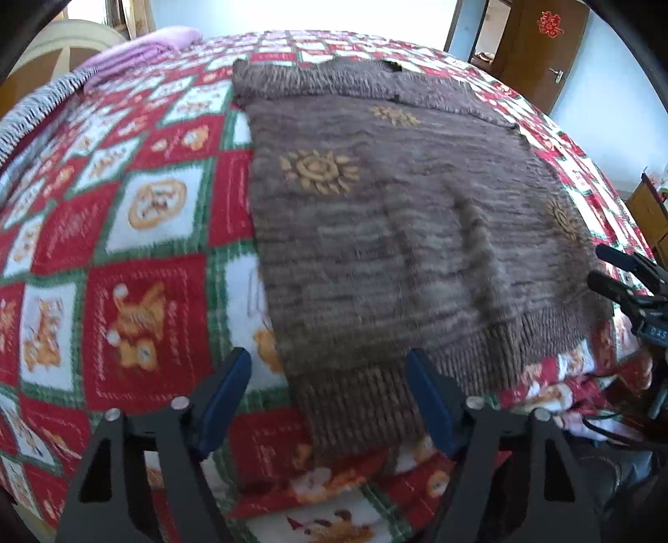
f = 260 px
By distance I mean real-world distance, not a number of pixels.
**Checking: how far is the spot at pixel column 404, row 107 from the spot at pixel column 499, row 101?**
449mm.

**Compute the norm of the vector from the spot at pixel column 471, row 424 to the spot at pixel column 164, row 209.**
206mm.

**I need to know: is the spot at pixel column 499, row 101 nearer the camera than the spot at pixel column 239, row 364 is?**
No.

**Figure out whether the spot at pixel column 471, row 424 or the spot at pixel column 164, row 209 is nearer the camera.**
The spot at pixel column 471, row 424.

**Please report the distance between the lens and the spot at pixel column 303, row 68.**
310mm.

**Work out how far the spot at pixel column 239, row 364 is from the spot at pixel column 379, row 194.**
135mm.

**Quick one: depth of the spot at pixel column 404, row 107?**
256mm.

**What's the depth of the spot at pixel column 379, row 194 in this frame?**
162mm.

